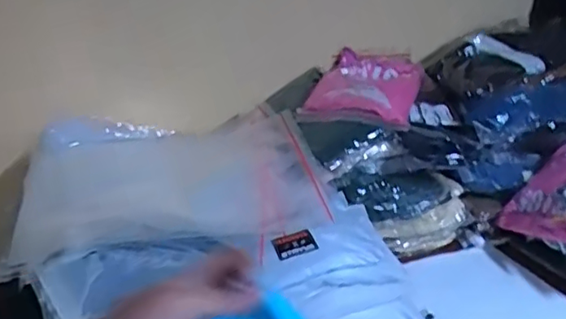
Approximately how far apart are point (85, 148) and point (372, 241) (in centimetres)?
52.3

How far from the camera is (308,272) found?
2.661ft

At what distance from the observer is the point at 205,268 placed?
0.374 metres

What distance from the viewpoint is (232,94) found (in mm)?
1591

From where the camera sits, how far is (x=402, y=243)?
107.2 cm

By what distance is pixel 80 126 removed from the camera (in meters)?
1.059

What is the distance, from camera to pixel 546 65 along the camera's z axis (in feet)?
3.774

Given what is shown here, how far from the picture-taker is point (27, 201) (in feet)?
3.104

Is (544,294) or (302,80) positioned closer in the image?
(544,294)

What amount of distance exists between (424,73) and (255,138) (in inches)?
15.81

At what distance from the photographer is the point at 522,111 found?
1.077 metres

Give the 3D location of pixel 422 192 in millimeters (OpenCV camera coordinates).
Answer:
(246, 58, 1044)

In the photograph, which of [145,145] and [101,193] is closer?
[101,193]

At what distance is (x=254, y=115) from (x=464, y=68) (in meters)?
0.419

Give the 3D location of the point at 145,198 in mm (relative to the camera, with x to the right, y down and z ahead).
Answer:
(-222, 63, 951)

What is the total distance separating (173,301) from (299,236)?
516mm

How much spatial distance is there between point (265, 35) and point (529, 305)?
86.5 cm

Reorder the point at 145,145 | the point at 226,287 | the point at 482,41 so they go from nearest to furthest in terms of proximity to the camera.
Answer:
the point at 226,287 → the point at 145,145 → the point at 482,41

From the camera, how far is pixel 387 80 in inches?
46.07

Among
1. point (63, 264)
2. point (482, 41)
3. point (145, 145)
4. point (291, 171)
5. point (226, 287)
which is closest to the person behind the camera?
point (226, 287)

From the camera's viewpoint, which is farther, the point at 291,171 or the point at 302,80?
the point at 302,80

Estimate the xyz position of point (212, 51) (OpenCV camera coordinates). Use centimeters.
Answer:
(-16.1, -24.7, 135.3)

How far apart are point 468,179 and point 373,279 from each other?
32.8cm
